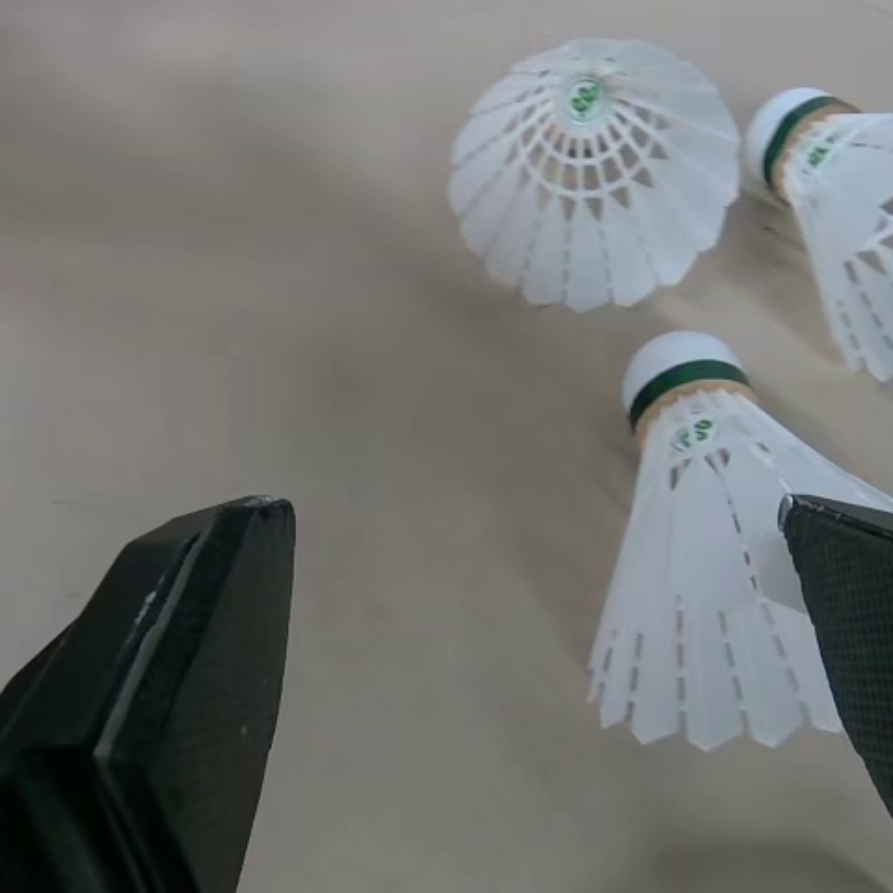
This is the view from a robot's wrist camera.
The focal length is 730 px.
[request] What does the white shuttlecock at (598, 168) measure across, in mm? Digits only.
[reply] 70
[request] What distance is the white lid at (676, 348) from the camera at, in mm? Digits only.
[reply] 144
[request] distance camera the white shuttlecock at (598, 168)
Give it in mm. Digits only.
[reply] 179
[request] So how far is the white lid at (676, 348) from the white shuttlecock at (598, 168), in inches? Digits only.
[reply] 2.4
